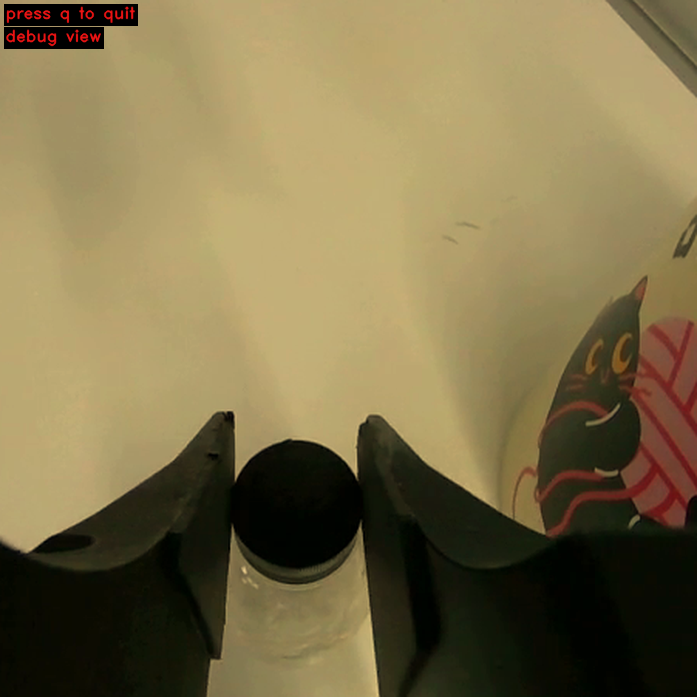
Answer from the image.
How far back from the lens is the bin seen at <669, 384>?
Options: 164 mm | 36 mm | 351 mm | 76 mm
164 mm

